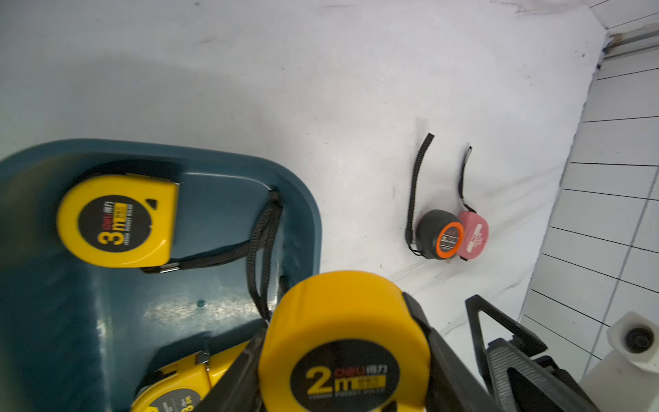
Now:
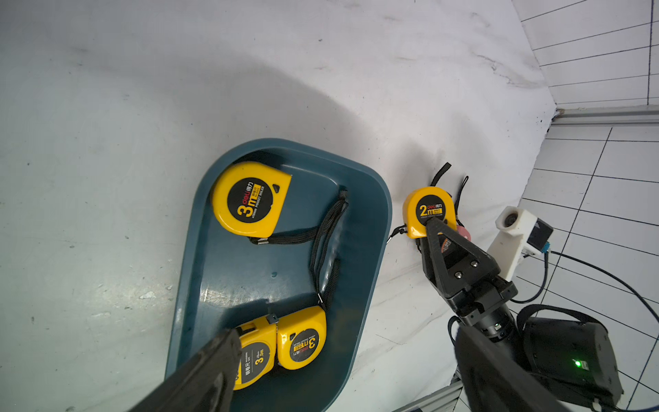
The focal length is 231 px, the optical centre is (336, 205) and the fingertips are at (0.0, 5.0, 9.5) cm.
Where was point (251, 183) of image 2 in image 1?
[110, 203]
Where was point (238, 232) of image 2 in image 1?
[110, 265]
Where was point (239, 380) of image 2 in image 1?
out of view
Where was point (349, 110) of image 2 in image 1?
[264, 88]
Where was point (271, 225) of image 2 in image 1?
[161, 249]
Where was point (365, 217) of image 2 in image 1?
[299, 225]
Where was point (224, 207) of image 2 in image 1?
[77, 237]
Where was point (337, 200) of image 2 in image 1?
[268, 204]
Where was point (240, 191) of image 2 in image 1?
[95, 215]
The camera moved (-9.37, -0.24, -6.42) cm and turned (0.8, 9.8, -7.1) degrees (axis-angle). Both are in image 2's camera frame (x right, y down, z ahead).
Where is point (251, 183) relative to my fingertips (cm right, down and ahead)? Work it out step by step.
Match in image 1: (110, 203)
Lens distortion: small
Without the rotation = (110, 203) rotated by (-0.8, -9.8, 7.1) degrees = (19, 169)
Parallax in x = 19 − 251 = -232 px
Pixels from centre = 19 − 336 = -317 px
Depth = (focal length × move right − pixels from centre × move ahead) ÷ parallax = (231 × (-9.37) − (-317) × (-6.42)) ÷ (-232) = (-2164.47 − 2035.14) ÷ (-232) = -4199.61 ÷ (-232) = 18.1 cm
Right of the camera = (x − centre x) × depth ÷ focal length = (251 − 336) × 18.1 ÷ 231 = -6.7 cm
Down from the camera = (y − centre y) × depth ÷ focal length = (183 − 205) × 18.1 ÷ 231 = -1.7 cm
From the fingertips = (right, down, depth) − fingertips = (-6.7, -1.7, 18.1) − (0.0, 5.0, 9.5) = (-6.7, -6.7, 8.6) cm
Between the fingers? no
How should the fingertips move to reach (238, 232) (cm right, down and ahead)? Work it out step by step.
Match in image 1: (110, 265)
Lens distortion: small
Without the rotation = (110, 265) rotated by (-0.8, -9.8, 7.1) degrees = (7, 245)
Parallax in x = 7 − 238 = -231 px
Pixels from centre = 7 − 336 = -329 px
Depth = (focal length × move right − pixels from centre × move ahead) ÷ parallax = (231 × (-9.37) − (-329) × (-6.42)) ÷ (-231) = (-2164.47 − 2112.18) ÷ (-231) = -4276.65 ÷ (-231) = 18.5 cm
Right of the camera ≈ -7.9 cm
Down from the camera ≈ 2.0 cm
From the fingertips = (right, down, depth) − fingertips = (-7.9, 2.0, 18.5) − (0.0, 5.0, 9.5) = (-7.9, -3.0, 9.0) cm
Between the fingers? no
